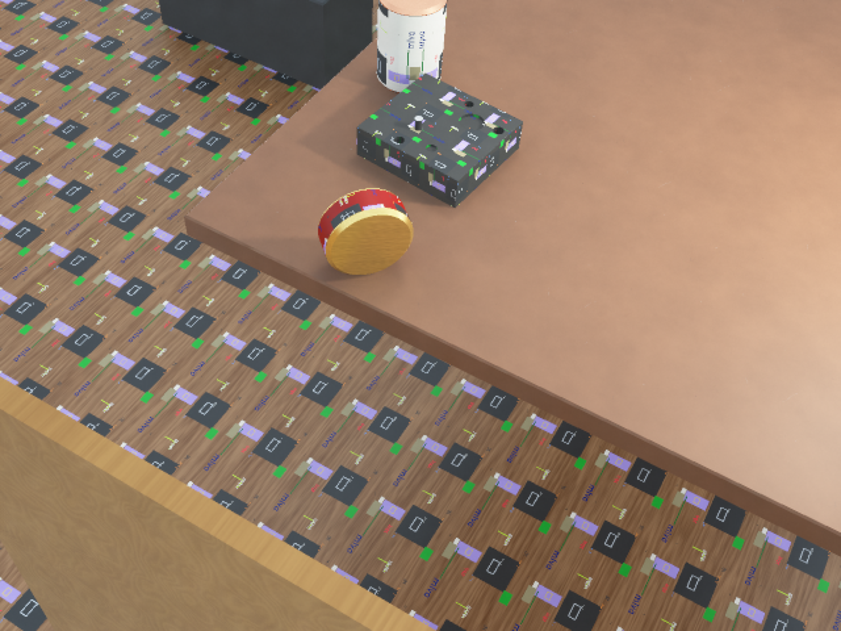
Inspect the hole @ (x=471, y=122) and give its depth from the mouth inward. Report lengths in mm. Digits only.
4
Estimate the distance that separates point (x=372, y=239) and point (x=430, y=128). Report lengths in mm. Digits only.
185
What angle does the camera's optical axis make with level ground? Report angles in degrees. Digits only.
50
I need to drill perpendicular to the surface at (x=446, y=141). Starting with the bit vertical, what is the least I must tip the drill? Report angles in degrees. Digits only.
0
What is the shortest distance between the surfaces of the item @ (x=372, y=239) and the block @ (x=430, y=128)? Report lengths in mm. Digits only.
75
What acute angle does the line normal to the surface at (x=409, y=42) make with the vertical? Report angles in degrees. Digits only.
90
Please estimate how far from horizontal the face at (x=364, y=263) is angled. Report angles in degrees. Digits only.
90
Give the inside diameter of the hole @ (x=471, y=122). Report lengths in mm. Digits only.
27
